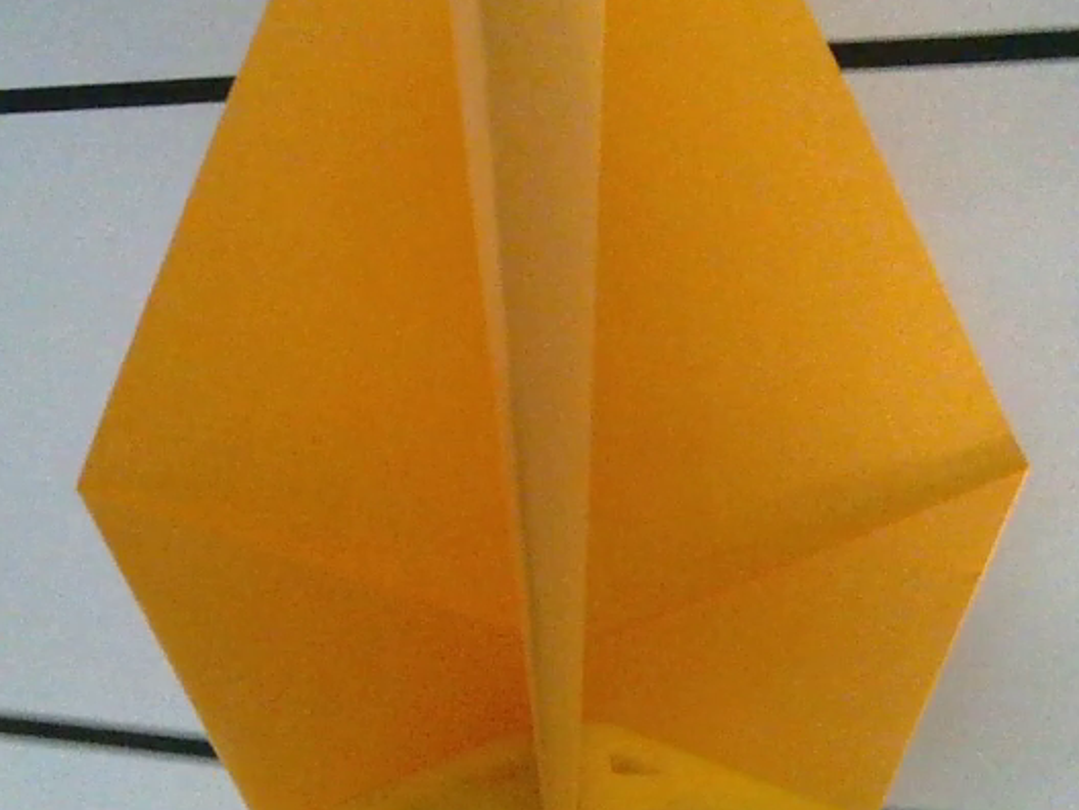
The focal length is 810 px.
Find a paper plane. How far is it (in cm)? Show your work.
Position in the image: (748, 379)
Edges: (166, 258), (978, 580)
Size in the image = √((978 - 166)² + (580 - 258)²) = 874 px
True size ≈ 10.0 cm
Distance = focal length × true size / size in the image = 810 × 10.0 / 874 = 9.3 cm
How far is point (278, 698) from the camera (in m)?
0.090
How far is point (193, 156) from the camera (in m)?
0.121
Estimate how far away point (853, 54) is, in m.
0.104
